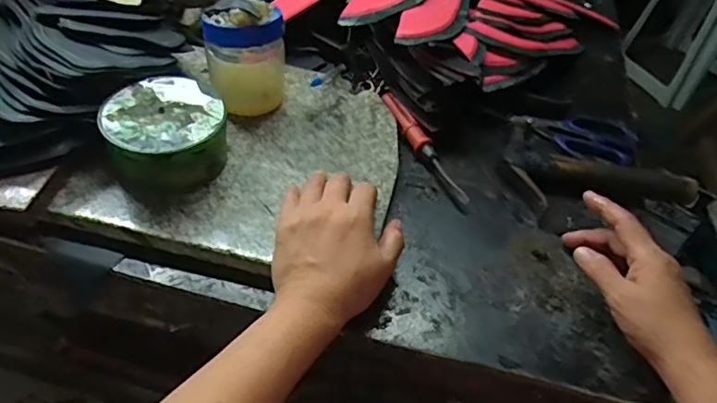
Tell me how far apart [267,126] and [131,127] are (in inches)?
5.43

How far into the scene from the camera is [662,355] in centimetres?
39.4

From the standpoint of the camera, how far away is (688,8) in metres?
2.126

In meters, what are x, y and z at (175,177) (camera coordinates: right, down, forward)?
(-0.155, -0.021, 0.473)

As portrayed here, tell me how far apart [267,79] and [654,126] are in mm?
1361

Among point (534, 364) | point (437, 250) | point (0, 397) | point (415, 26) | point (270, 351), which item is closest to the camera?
point (270, 351)

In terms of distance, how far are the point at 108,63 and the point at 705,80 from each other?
83.43 inches

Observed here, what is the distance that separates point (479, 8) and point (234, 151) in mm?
328

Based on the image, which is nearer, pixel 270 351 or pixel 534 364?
pixel 270 351

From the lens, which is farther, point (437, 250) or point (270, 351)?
point (437, 250)

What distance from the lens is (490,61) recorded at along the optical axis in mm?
603

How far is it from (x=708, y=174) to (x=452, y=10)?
1081mm

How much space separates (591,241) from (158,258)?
36.6 cm

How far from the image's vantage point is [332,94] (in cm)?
60.6

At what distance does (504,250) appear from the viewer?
499 mm

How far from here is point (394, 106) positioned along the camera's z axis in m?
0.606

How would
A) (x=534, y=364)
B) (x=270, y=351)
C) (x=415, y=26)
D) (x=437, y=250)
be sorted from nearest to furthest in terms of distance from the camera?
(x=270, y=351), (x=534, y=364), (x=437, y=250), (x=415, y=26)

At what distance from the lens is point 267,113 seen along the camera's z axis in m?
0.569

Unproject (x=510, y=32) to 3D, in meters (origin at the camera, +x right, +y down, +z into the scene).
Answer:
(0.172, -0.191, 0.633)

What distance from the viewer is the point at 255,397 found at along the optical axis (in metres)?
0.330

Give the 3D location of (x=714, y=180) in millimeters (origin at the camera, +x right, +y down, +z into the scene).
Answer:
(862, -50, 1355)

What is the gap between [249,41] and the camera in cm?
50.6

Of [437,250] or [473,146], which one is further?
[473,146]
